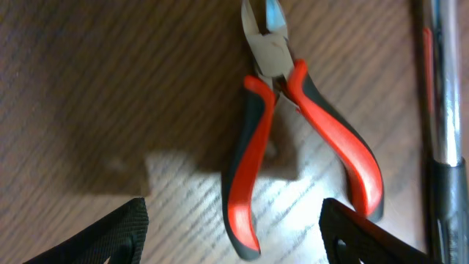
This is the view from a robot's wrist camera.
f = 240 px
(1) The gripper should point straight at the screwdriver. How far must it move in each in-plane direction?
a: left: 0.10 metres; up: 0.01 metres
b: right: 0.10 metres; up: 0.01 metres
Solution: b
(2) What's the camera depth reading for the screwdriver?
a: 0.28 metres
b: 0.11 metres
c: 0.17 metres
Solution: b
